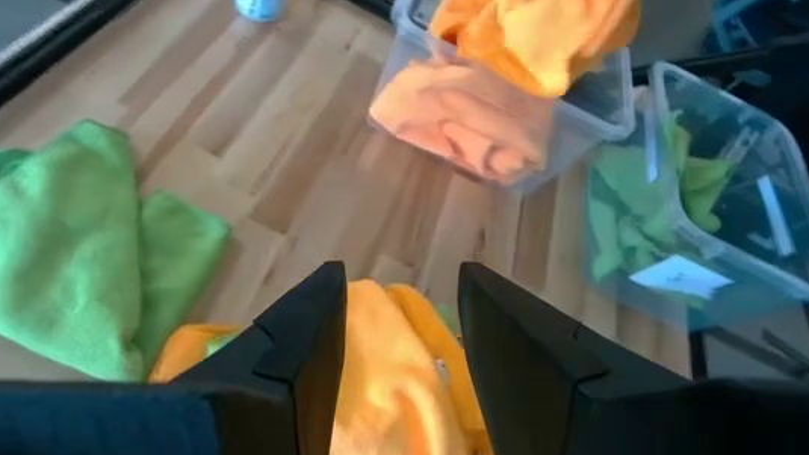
Question: Suppose the image is cut down the middle and the two halves trade places. Would the orange microfiber towel at 539,23 then sit in the right-hand half?
Answer: no

Question: Is the strip of image to the left of the orange microfiber towel at 539,23 wider than the strip to its right?
Answer: yes

